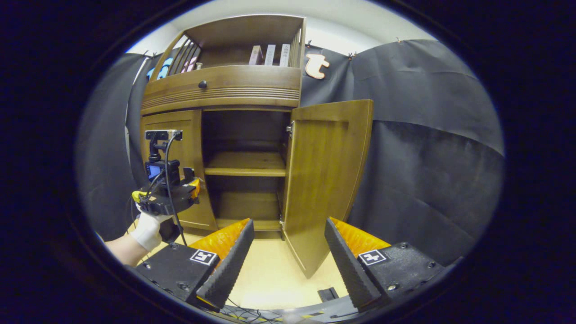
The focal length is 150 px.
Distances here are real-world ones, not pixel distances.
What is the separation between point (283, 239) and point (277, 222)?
10.4 cm

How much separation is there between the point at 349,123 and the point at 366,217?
98.0 centimetres

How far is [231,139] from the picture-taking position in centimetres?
73.7

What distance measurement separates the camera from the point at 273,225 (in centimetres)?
57.7

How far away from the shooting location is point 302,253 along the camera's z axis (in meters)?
0.36

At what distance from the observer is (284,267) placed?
1.409 ft

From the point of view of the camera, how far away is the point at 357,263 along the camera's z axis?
64 millimetres

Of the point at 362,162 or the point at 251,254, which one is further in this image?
the point at 251,254

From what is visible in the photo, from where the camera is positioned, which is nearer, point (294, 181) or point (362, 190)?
point (294, 181)

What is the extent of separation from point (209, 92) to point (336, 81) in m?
0.99

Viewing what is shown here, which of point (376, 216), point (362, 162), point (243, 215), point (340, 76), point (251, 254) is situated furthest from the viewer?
point (340, 76)

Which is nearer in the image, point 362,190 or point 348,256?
point 348,256

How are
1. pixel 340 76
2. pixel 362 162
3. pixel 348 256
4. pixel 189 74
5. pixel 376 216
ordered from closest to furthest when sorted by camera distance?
1. pixel 348 256
2. pixel 362 162
3. pixel 189 74
4. pixel 376 216
5. pixel 340 76

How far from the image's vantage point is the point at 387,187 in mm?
709

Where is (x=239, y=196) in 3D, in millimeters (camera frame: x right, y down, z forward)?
(-292, 209, 790)

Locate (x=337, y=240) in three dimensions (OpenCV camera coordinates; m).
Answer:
(0.041, 0.072, 0.102)

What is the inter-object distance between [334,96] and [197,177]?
106.3 centimetres

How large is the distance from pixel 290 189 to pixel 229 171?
20.6 cm

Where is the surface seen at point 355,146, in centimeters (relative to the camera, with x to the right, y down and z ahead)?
(8.3, -2.7, 16.3)

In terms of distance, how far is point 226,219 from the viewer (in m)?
0.58

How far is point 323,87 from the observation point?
906mm

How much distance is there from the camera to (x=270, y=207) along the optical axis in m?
0.72

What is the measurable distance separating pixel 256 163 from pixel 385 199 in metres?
0.78
